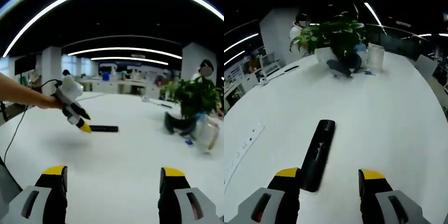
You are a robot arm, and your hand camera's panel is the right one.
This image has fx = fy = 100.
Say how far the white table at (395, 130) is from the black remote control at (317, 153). ~17.8 cm
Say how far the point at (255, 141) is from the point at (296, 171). ~22.6 cm
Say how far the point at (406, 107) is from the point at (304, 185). ~32.3 cm
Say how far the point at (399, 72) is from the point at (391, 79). ~16.3 cm
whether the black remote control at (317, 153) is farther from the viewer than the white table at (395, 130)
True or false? false
